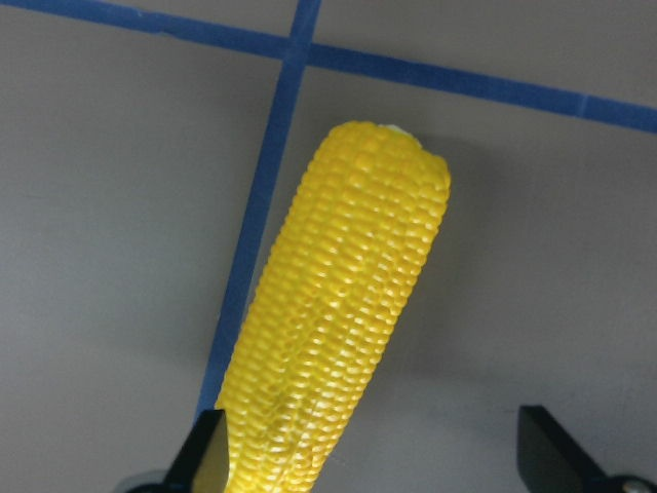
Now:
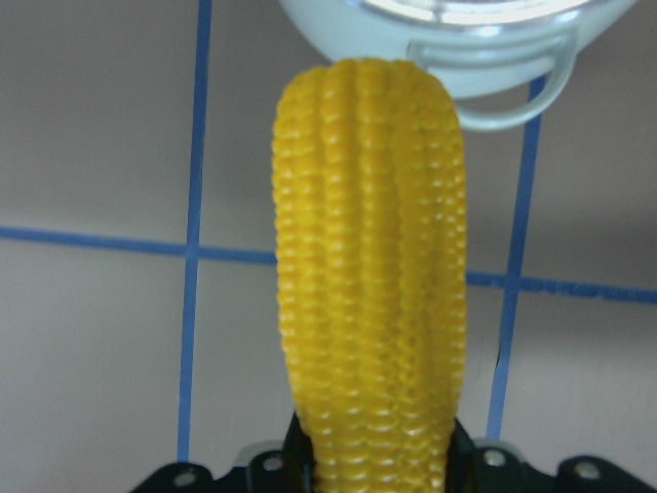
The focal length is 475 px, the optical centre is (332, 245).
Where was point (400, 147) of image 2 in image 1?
moved
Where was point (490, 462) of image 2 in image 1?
on the gripper
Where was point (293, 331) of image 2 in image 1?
moved
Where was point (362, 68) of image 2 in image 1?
moved
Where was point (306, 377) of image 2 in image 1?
moved
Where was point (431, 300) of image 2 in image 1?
moved
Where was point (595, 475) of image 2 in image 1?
on the gripper
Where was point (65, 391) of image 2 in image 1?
[22, 313]
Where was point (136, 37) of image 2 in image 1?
out of view
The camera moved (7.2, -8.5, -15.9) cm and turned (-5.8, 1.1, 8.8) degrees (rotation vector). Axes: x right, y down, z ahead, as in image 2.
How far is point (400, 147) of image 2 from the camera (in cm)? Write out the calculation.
Match in image 1: it moved, so can't triangulate
Depth ≈ 12.0 cm
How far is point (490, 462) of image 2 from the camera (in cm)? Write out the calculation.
Match in image 1: it moves with the camera, so can't triangulate
Depth ≈ 11.0 cm
